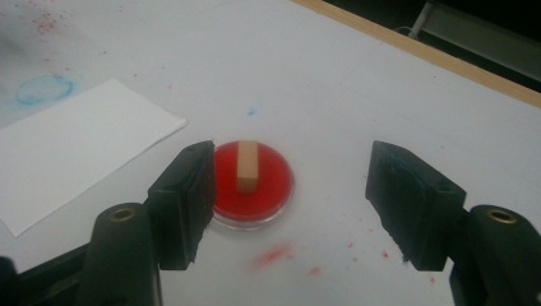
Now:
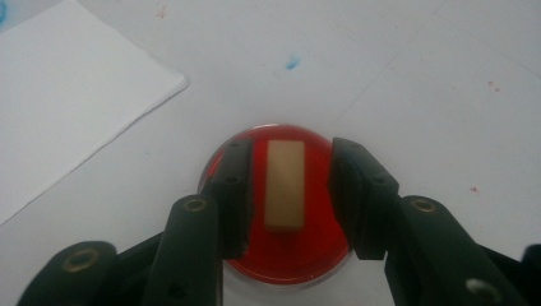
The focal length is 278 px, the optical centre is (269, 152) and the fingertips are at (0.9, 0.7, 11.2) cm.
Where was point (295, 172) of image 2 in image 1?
[252, 156]
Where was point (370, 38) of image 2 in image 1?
[301, 98]
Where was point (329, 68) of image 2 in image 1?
[275, 114]
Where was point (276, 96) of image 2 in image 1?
[241, 129]
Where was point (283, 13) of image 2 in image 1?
[246, 85]
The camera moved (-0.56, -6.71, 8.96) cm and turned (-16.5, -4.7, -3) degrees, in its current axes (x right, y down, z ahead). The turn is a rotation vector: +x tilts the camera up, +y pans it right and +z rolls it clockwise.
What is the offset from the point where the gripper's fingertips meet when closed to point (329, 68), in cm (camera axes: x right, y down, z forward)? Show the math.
Match in image 1: (275, 114)
Lens distortion: small
Without the rotation = (275, 114) rotated by (16.5, 4.7, 3) degrees = (304, 27)
Parallax in y = 27 - 68 = -41 px
Pixels from centre = 27 - 152 = -125 px
Depth = (focal length * move down - pixels from centre * move ahead) / parallax = (278 * (-6.71) - (-125) * 8.96) / (-41) = (-1865.38 - (-1120)) / (-41) = -745.38 / (-41) = 18.2 cm
Right of the camera = (x - centre x) * depth / focal length = (329 - 269) * 18.2 / 278 = 3.9 cm
Down from the camera = (y - centre y) * depth / focal length = (68 - 152) * 18.2 / 278 = -5.5 cm
Offset = (right, down, depth) - fingertips = (3.9, -5.5, 18.2) - (0.9, 0.7, 11.2) = (3.0, -6.2, 7.0) cm
If I closed now, would that point be between the fingertips? no
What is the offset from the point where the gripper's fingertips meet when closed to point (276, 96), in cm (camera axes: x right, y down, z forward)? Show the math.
Match in image 1: (241, 129)
Lens distortion: small
Without the rotation = (241, 129) rotated by (16.5, 4.7, 3) degrees = (266, 43)
Parallax in y = 43 - 96 = -53 px
Pixels from centre = 43 - 152 = -109 px
Depth = (focal length * move down - pixels from centre * move ahead) / parallax = (278 * (-6.71) - (-109) * 8.96) / (-53) = (-1865.38 - (-976.64)) / (-53) = -888.74 / (-53) = 16.8 cm
Right of the camera = (x - centre x) * depth / focal length = (276 - 269) * 16.8 / 278 = 0.4 cm
Down from the camera = (y - centre y) * depth / focal length = (96 - 152) * 16.8 / 278 = -3.4 cm
Offset = (right, down, depth) - fingertips = (0.4, -3.4, 16.8) - (0.9, 0.7, 11.2) = (-0.5, -4.1, 5.6) cm
If I closed now, would that point be between the fingertips? no
